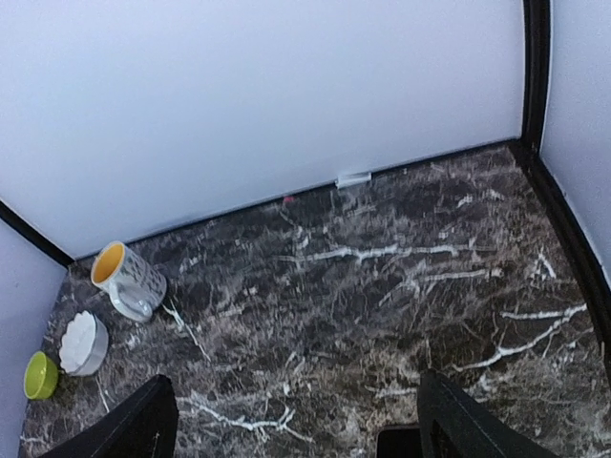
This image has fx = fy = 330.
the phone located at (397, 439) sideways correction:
Right: 0.11 m
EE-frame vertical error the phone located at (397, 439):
Down: 0.24 m
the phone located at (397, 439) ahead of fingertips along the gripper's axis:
0.10 m
